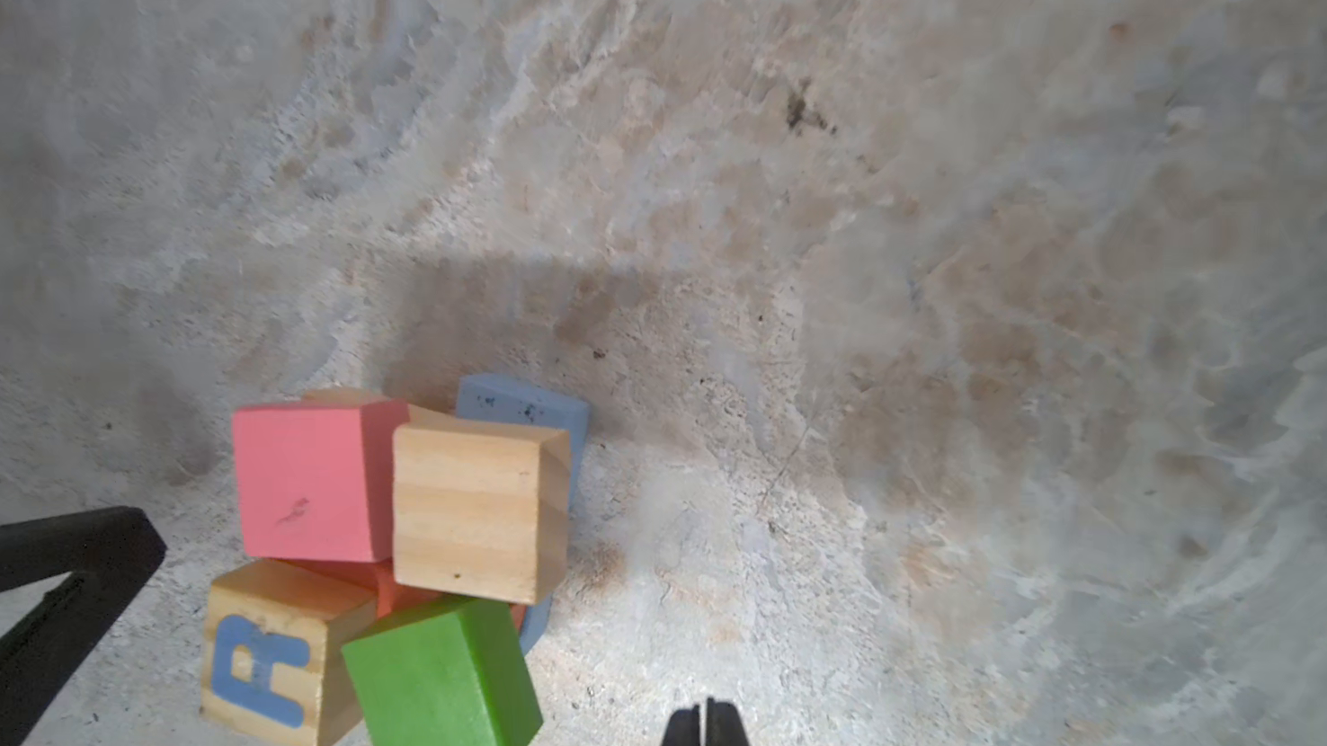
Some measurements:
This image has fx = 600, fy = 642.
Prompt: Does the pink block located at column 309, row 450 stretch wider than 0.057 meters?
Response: no

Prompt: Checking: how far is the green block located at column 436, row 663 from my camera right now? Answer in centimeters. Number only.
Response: 11.8

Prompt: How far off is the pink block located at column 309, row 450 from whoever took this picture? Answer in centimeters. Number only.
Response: 12.0

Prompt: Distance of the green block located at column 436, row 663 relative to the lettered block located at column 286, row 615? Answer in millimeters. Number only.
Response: 35

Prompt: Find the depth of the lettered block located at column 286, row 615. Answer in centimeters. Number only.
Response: 12.5

